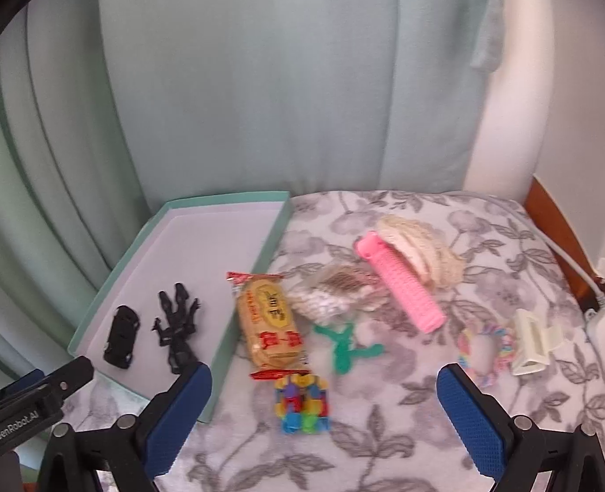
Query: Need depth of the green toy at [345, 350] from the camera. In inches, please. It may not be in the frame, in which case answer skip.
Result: 8.2 in
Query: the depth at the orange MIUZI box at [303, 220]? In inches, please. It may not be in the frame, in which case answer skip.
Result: skip
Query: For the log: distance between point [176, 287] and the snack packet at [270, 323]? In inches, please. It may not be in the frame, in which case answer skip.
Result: 5.2 in
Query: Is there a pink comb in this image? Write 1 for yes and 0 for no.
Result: 1
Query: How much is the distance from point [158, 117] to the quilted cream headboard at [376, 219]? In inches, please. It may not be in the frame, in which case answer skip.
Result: skip
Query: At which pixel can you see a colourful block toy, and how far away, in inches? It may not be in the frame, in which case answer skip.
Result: [302, 404], 6.4 in
